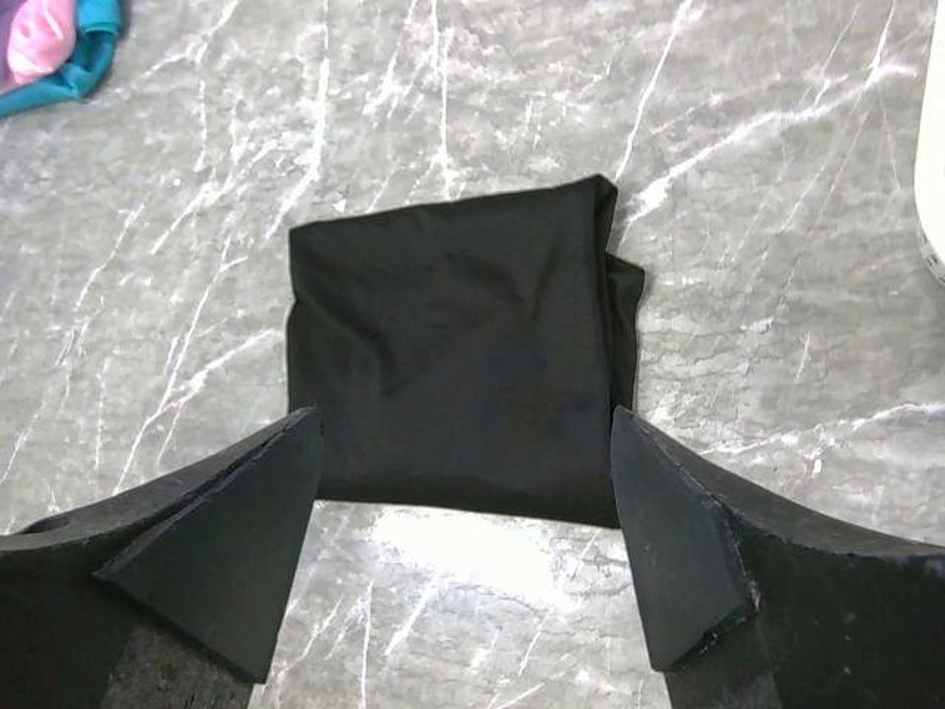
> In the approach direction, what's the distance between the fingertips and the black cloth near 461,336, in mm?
159 millimetres
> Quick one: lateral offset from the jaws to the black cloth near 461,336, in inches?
left: 0.4 inches
